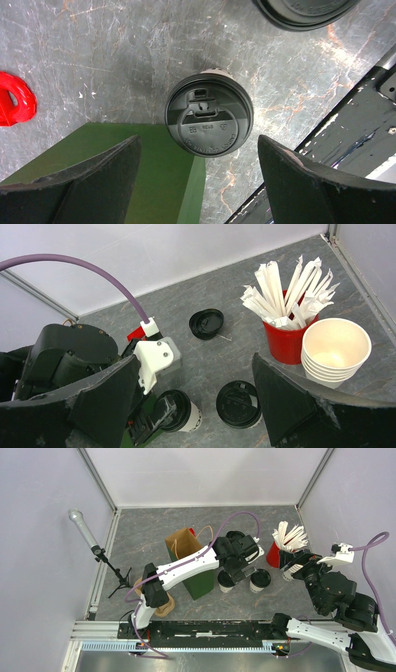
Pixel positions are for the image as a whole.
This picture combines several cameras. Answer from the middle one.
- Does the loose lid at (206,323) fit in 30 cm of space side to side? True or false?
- true
